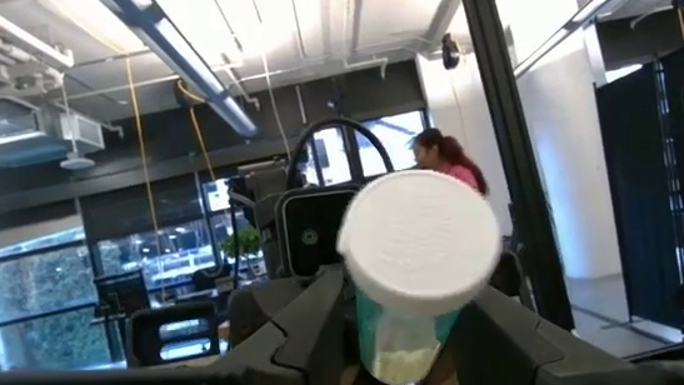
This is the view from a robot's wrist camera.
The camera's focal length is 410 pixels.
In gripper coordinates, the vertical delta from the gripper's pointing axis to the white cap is 0.031 m up.
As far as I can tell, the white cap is 0.061 m from the camera.
